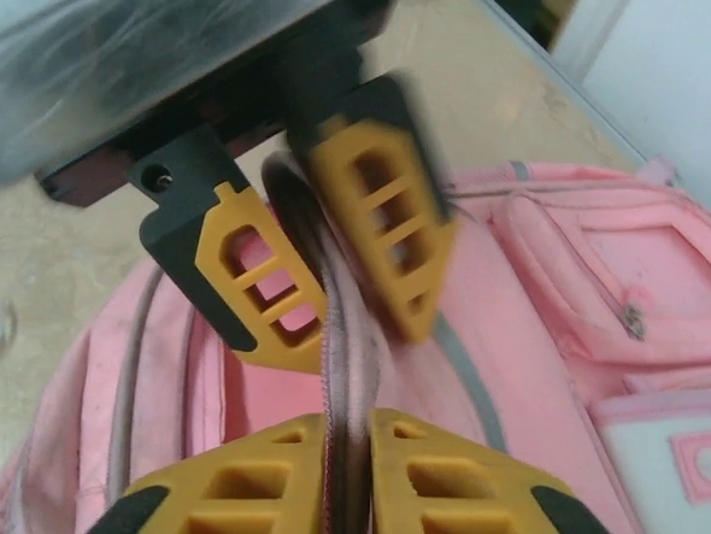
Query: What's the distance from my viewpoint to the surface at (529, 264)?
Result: Depth: 23.2 centimetres.
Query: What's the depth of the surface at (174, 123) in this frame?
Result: Estimated at 10.0 centimetres.
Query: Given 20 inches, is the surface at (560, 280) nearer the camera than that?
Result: Yes
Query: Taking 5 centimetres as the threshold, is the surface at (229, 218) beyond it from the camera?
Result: Yes
